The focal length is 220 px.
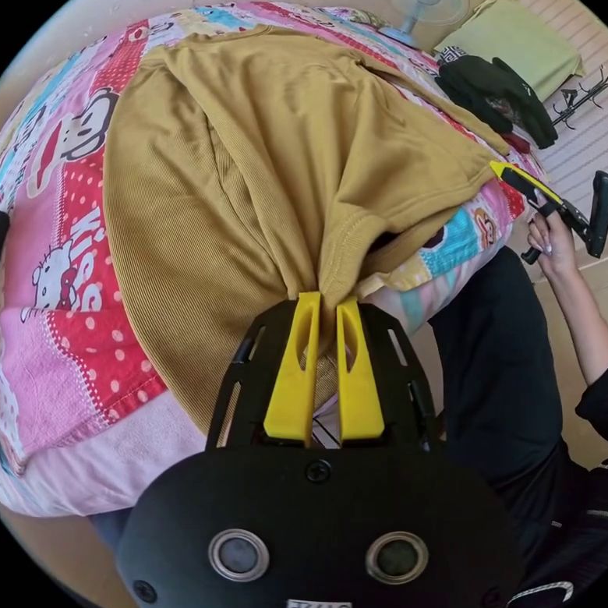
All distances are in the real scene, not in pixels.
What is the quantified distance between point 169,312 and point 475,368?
461 mm

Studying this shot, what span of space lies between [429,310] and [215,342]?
8.70 inches

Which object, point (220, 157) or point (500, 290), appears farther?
point (500, 290)

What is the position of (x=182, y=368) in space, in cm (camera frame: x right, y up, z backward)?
(-8.0, -4.1, -12.9)

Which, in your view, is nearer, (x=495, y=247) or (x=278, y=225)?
(x=278, y=225)

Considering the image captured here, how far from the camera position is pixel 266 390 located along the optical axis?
0.07 m

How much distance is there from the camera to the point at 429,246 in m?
0.21

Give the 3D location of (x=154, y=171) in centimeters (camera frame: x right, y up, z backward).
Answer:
(-14.7, 12.5, -16.3)

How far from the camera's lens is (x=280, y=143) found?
18.4 centimetres

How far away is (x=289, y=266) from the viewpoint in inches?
6.05

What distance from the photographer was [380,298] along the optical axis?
0.628 feet

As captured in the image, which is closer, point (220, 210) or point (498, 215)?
point (220, 210)

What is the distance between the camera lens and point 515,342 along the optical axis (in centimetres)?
26.2

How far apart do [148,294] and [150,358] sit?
0.143 feet

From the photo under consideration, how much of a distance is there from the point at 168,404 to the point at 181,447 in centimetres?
3.7

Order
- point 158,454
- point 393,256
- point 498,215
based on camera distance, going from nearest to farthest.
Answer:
point 158,454, point 393,256, point 498,215

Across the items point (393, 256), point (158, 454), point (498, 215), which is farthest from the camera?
point (498, 215)

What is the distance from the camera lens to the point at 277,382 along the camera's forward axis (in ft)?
0.26

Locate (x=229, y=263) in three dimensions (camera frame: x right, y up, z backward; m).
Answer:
(-0.055, 0.029, -0.156)

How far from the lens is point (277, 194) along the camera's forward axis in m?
0.15

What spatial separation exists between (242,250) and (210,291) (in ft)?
0.12

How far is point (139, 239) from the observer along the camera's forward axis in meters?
0.14

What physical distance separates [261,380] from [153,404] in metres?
0.12
